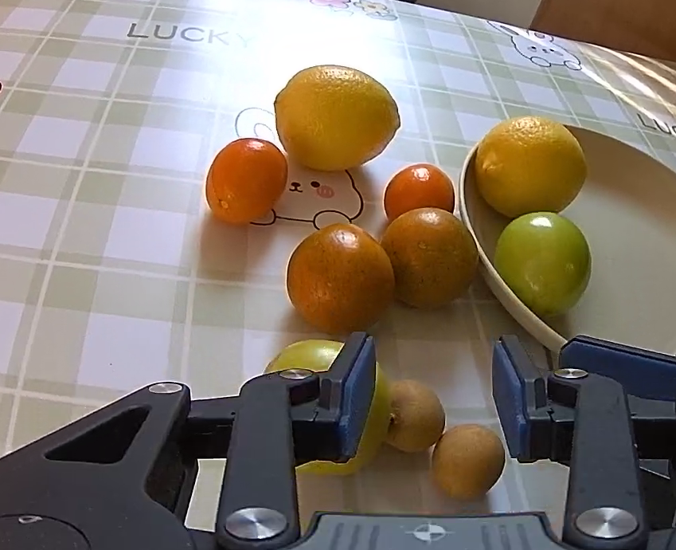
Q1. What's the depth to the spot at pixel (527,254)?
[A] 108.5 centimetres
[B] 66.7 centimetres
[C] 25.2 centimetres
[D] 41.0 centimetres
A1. C

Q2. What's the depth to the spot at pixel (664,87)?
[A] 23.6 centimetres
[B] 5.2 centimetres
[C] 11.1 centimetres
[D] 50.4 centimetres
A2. D

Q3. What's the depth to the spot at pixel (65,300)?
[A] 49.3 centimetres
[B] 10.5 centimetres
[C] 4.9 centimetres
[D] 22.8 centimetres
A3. D

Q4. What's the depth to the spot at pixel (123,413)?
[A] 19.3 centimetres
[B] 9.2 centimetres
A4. B

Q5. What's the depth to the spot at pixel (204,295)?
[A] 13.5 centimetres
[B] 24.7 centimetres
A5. B

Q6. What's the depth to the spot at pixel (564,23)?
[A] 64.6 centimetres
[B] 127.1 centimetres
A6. A

